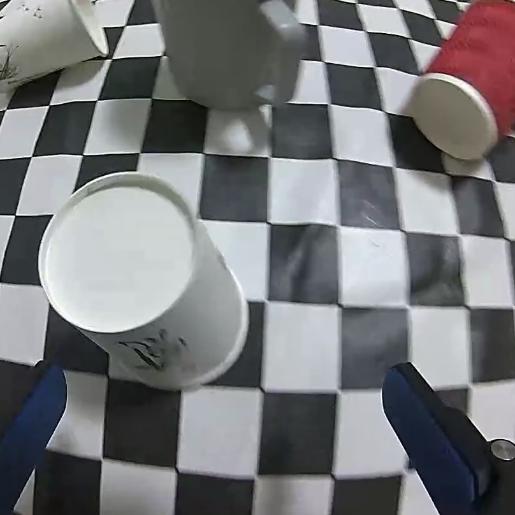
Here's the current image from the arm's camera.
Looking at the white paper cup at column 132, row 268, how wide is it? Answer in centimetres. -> 4.8cm
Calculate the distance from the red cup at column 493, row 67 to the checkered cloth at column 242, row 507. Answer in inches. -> 11.1in
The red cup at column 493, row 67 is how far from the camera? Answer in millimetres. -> 174mm
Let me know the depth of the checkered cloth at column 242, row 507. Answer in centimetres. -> 16.6cm
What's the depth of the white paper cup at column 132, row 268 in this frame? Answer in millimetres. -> 116mm
